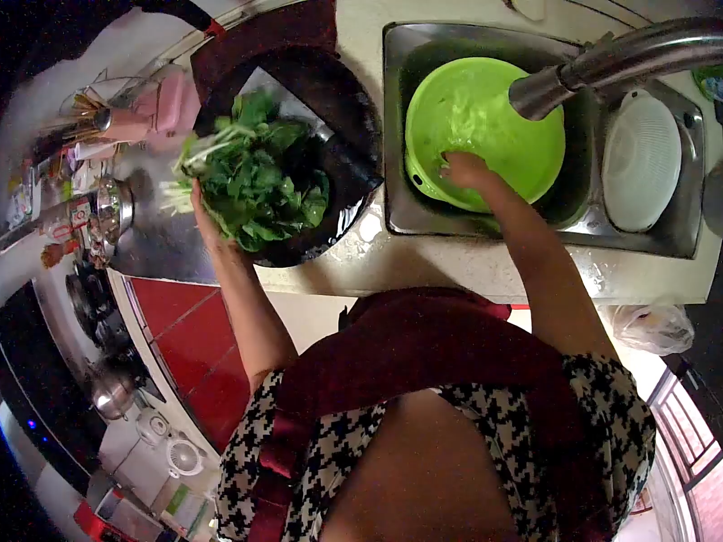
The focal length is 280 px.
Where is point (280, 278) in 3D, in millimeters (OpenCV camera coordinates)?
(-162, 14, 537)

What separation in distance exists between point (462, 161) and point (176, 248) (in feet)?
2.239

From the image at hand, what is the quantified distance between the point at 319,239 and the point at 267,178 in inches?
5.62

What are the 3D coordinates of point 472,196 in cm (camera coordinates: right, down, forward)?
(20.7, -14.2, 48.0)

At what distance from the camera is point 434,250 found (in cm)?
44.3

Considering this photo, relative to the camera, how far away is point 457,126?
0.471 meters

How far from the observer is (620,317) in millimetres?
410

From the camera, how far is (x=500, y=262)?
41.9 cm

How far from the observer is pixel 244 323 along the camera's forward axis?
14.51 inches

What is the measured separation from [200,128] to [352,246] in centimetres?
36.3

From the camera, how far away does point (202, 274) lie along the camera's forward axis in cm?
60.5

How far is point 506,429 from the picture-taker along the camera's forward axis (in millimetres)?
140

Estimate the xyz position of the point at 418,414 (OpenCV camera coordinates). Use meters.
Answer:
(0.039, 0.105, 0.181)

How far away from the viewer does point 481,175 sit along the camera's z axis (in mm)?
418

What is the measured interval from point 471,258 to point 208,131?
0.496 meters

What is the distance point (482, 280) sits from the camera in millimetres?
430

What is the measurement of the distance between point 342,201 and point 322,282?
0.173 meters
